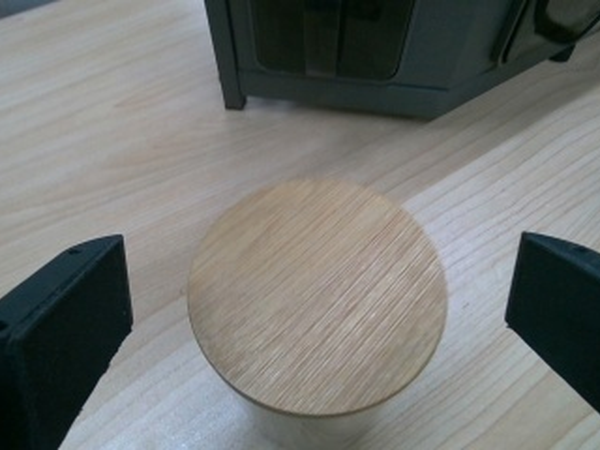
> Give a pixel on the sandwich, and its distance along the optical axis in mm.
No sandwich in view, so I can't say.
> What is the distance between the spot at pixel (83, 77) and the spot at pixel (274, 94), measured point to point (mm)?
Somewhere around 154 millimetres.
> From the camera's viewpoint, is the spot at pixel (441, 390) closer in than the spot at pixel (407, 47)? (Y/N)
Y.
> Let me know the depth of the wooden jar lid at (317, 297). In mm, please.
104 millimetres.
